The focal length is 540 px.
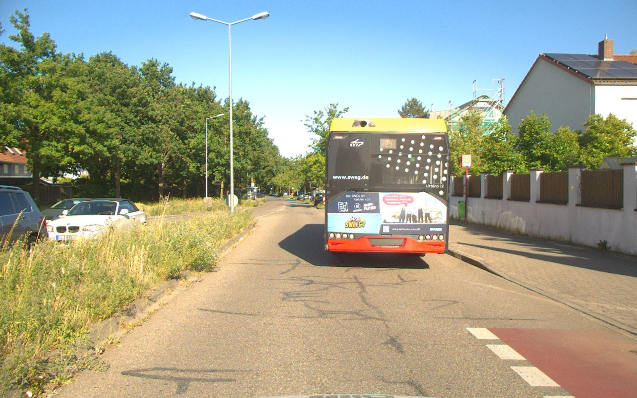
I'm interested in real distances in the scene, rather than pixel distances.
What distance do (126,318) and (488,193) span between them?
18842 millimetres

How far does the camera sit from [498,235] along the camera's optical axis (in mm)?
18046

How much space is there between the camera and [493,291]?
877 centimetres

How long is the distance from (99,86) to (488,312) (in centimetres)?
4835

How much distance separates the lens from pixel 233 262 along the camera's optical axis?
39.4 feet

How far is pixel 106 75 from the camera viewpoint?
157ft

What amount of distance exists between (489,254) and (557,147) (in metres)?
8.54

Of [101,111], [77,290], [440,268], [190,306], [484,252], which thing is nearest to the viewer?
[77,290]

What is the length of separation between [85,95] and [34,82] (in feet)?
11.4

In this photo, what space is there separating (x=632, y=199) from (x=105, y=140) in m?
35.8

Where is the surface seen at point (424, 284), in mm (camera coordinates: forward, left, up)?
(9525, -1784, -1495)

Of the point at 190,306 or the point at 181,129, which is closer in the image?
the point at 190,306

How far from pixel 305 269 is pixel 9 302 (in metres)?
6.51

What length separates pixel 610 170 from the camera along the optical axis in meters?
13.3

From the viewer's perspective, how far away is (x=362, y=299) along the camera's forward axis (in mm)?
8049

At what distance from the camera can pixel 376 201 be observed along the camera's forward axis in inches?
417

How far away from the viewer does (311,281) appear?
9.44 meters

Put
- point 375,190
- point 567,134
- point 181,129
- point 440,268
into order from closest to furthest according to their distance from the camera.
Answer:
point 375,190 → point 440,268 → point 567,134 → point 181,129

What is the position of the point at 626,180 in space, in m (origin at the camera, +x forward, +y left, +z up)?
(12.48, -7.06, 0.33)

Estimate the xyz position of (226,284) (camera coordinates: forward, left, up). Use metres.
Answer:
(9.22, 1.67, -1.45)

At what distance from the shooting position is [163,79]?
60205 mm

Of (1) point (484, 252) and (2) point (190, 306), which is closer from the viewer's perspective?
(2) point (190, 306)

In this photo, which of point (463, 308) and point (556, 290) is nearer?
point (463, 308)
